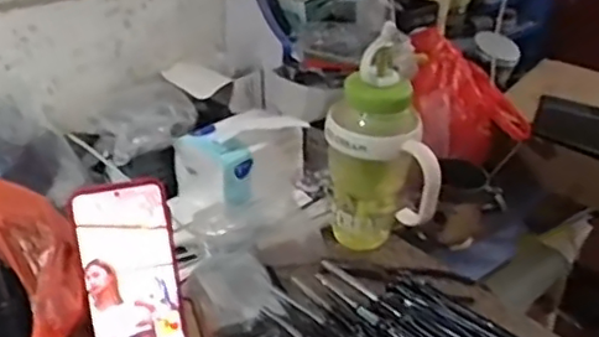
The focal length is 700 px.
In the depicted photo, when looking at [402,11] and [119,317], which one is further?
[402,11]

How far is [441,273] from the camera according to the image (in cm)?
81.8

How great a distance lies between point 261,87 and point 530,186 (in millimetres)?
481

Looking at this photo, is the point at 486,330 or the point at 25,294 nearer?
the point at 25,294

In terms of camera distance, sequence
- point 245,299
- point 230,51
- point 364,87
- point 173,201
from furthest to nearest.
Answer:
point 230,51 > point 173,201 > point 364,87 > point 245,299

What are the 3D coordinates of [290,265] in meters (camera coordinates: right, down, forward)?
(-0.011, 0.113, 0.809)

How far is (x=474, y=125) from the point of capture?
1026 mm

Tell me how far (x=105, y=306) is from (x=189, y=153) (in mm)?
305

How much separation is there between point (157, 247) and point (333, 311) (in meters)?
0.212

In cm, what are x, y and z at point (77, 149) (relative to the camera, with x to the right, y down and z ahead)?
(-26.3, -2.3, 82.8)

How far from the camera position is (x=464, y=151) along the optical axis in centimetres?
107.7

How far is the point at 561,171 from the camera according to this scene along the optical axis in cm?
106.6

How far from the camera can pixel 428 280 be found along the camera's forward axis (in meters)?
0.785

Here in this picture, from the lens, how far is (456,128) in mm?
1023

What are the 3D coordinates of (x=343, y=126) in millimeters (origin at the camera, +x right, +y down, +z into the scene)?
(48, -45, 769)

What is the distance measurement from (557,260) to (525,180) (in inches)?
5.53

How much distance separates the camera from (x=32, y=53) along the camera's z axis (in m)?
0.863

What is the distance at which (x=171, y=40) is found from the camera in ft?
3.198

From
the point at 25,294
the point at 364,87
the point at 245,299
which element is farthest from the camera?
the point at 364,87

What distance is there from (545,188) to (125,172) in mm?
667

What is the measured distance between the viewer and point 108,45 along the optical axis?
36.26 inches

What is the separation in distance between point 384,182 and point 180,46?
0.368 meters

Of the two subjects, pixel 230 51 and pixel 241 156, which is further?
pixel 230 51
